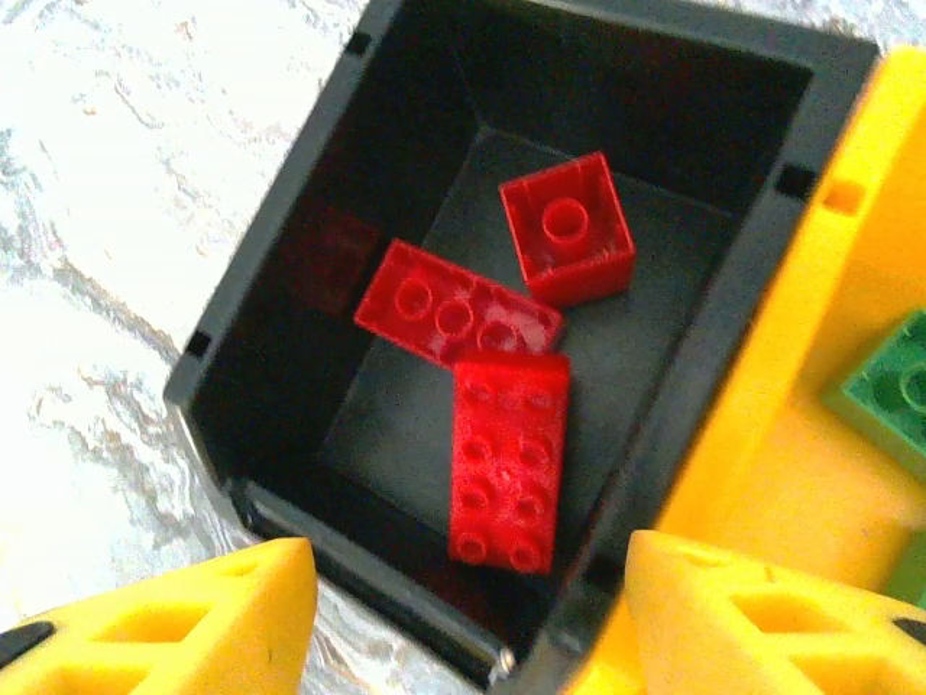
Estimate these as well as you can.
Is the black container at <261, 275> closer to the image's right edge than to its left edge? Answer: No
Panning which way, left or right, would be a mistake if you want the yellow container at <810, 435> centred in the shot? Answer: Left
